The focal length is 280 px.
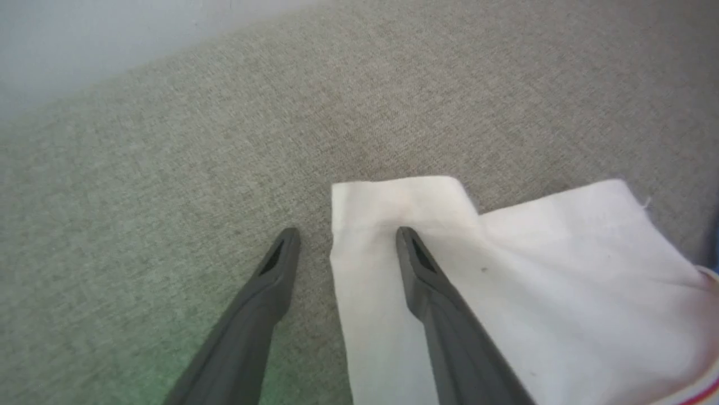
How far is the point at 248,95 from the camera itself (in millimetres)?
130

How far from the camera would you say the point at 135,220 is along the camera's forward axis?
104 mm

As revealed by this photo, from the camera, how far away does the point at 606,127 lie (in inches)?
5.53

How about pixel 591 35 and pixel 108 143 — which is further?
pixel 591 35

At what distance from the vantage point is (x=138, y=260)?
0.10m

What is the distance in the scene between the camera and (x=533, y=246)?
113mm

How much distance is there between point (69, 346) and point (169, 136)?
8.2cm

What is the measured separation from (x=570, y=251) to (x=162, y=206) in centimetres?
16.4

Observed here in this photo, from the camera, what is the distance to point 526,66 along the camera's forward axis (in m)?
0.15

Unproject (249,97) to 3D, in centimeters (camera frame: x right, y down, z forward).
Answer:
(-5.0, -4.5, 12.9)

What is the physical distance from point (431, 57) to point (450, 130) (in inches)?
1.82

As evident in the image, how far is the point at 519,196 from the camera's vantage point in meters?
0.12

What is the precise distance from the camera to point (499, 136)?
0.433ft

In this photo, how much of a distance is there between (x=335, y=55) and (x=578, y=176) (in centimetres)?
13.3

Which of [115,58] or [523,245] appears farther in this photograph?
[115,58]

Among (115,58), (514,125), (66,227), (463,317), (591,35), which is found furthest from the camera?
(115,58)

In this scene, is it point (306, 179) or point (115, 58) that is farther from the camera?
point (115, 58)

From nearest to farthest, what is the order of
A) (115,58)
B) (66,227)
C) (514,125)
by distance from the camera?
(66,227) → (514,125) → (115,58)

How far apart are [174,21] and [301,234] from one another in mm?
244

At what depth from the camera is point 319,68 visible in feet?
0.46

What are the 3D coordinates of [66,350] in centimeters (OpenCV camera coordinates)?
(-9.6, 5.2, 8.6)

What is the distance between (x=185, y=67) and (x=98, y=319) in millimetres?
112

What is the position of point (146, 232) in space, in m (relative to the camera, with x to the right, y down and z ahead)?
(-0.079, 0.015, 0.102)
